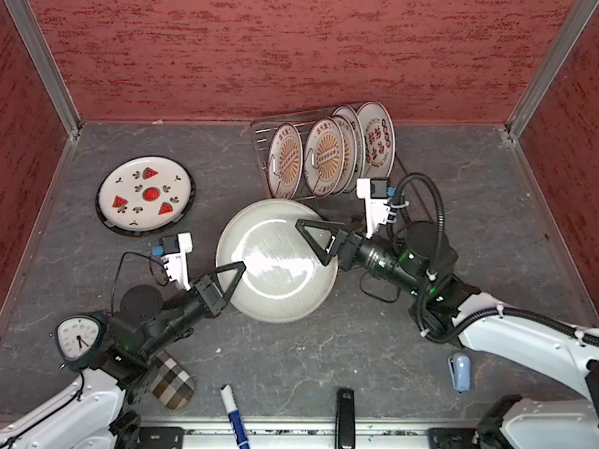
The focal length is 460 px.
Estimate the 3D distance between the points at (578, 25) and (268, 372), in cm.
99.7
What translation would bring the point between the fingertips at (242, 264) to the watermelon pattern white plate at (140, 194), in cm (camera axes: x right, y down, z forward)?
-25.7, -10.4, 29.1
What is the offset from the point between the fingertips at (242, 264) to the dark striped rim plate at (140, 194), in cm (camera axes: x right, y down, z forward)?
-25.7, -10.4, 29.1
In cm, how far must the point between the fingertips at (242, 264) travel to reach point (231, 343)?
18.5
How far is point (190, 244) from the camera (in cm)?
74.8
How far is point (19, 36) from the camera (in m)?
1.036
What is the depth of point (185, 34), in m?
1.069
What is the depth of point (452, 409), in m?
0.802
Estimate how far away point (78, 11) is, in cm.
102.6
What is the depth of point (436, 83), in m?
1.186
